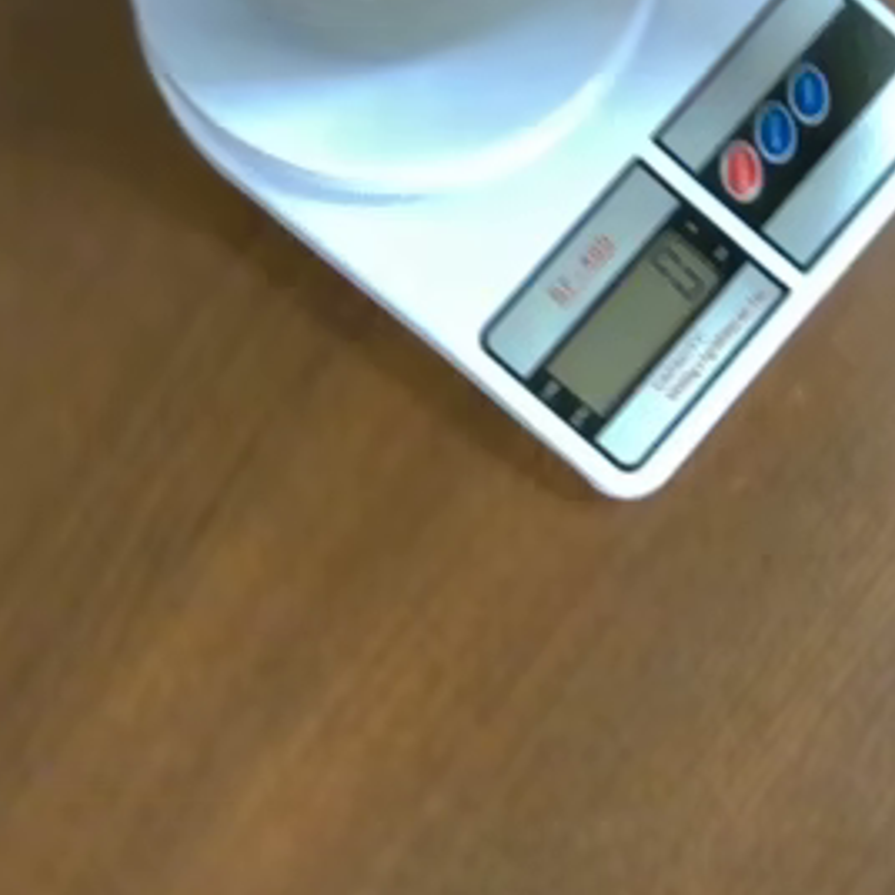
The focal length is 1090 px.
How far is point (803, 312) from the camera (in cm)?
29.4
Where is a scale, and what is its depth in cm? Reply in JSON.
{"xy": [602, 178], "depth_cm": 29.2}
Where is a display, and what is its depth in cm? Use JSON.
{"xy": [656, 302], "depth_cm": 29.2}
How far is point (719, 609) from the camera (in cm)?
30.1
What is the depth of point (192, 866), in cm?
29.9
